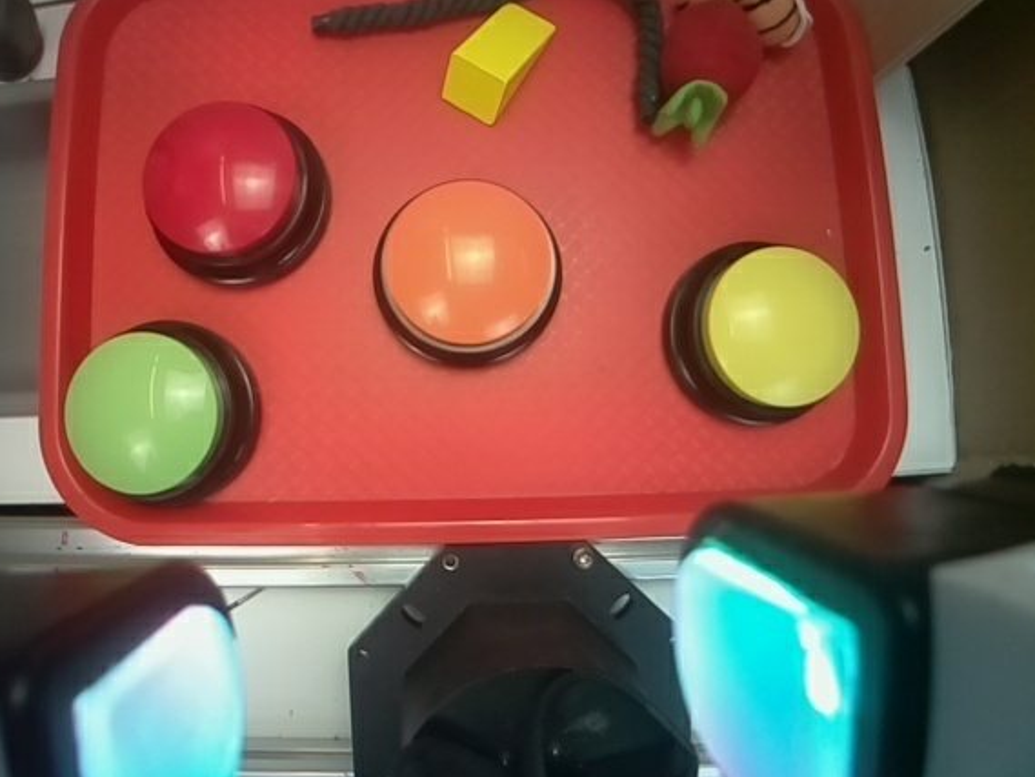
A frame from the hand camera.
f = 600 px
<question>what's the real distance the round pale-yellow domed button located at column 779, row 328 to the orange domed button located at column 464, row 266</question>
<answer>approximately 14.0 cm</answer>
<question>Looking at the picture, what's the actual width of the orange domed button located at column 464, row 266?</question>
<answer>approximately 8.0 cm</answer>
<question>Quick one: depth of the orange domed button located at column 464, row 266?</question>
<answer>approximately 25.6 cm</answer>
